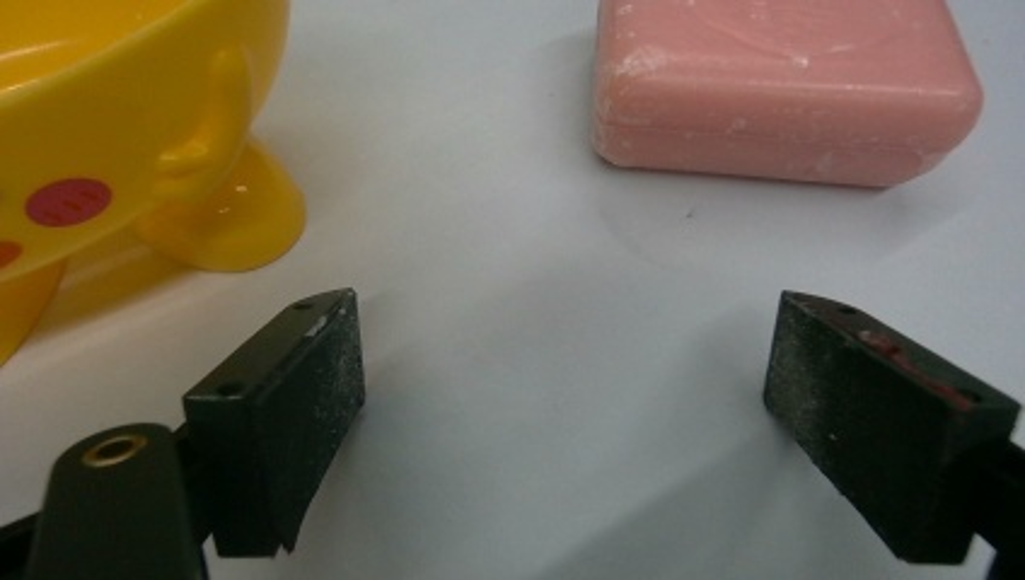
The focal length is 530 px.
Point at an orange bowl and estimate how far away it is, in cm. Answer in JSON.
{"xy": [114, 134], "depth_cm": 7.0}
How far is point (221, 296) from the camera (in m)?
0.111
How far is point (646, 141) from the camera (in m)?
0.114
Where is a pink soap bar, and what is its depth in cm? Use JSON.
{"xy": [782, 85], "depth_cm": 10.4}
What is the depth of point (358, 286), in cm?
11.2
